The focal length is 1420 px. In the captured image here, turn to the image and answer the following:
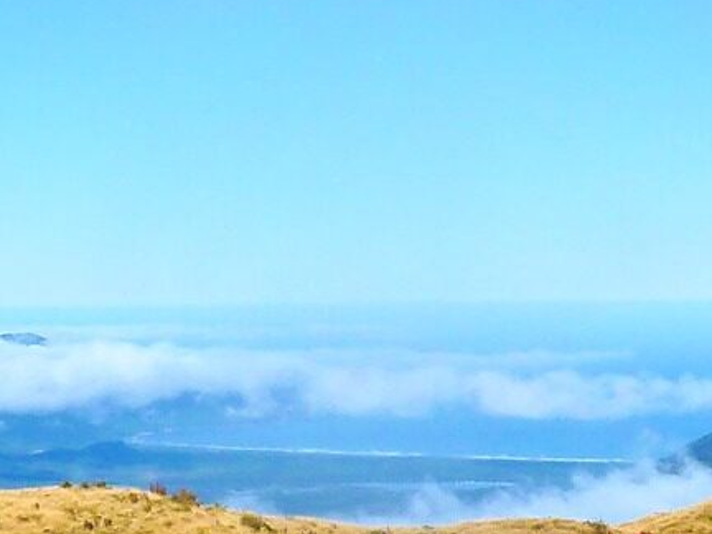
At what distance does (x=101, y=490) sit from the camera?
49.1 metres

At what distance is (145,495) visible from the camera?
47.9 meters

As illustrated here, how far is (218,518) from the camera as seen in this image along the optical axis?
45.8 meters

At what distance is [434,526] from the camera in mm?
50559
